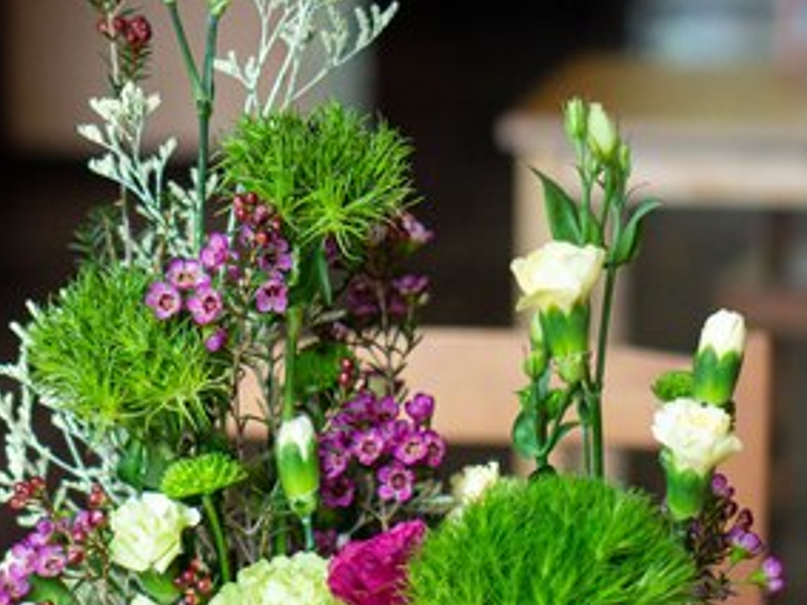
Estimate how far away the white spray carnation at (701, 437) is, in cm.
97.3
